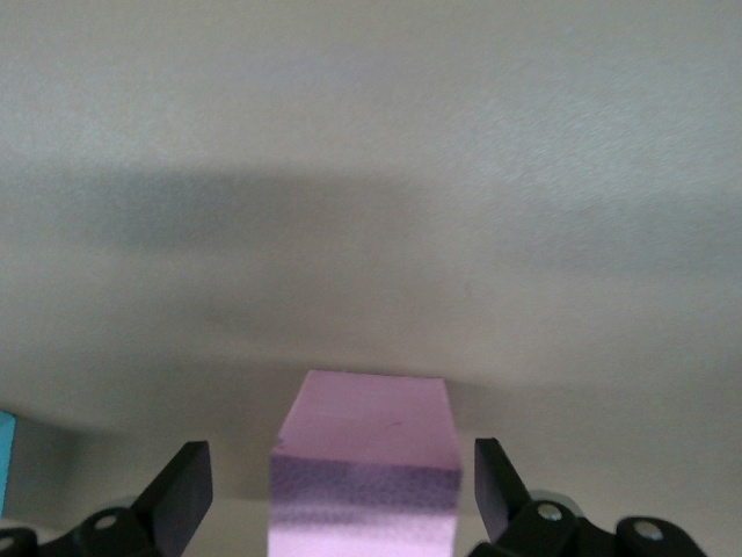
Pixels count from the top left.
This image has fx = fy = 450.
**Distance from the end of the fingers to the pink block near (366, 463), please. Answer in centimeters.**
Looks like 2.8 cm.

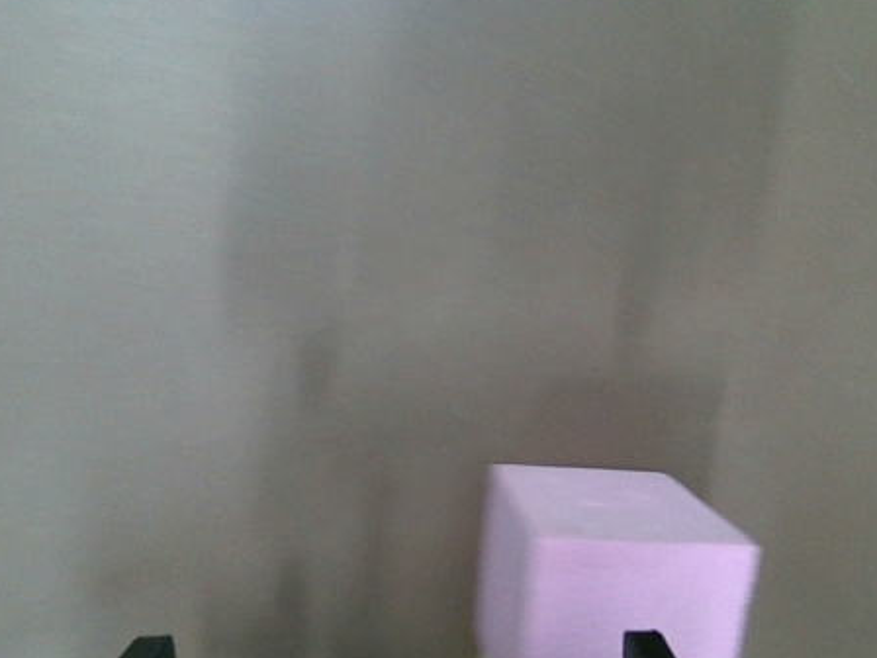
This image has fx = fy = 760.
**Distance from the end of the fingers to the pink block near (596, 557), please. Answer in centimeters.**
Looks like 5.4 cm.

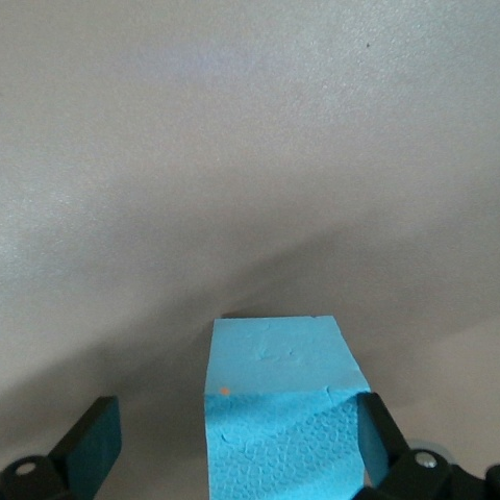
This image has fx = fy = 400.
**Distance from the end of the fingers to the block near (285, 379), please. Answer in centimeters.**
Looks like 2.9 cm.

